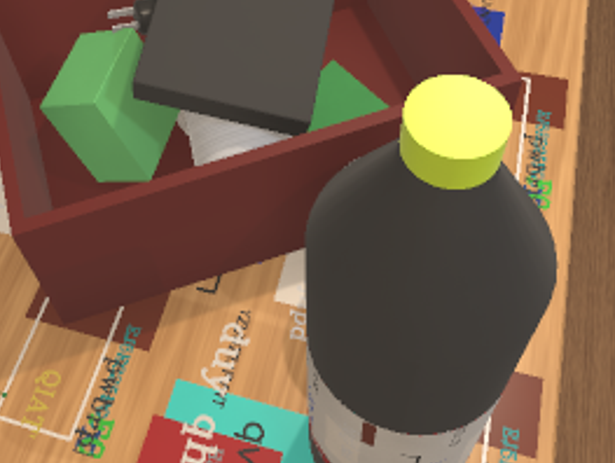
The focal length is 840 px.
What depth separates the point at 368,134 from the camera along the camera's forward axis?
1.581 ft

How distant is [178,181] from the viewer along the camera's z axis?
458mm

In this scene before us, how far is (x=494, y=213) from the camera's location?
0.27 meters

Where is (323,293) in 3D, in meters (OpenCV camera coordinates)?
(0.005, 0.021, 0.301)

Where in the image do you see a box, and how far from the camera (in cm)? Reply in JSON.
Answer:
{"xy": [108, 108], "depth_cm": 51.5}

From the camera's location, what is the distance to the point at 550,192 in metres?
0.59

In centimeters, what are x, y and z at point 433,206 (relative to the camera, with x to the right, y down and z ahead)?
(3.7, -0.8, 25.9)

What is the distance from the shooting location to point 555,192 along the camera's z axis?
59.5 cm

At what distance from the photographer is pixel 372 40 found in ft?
2.16

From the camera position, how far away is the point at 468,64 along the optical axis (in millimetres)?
533

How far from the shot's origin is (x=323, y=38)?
51.3 cm

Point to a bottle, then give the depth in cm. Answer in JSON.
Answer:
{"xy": [419, 300], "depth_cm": 27.8}
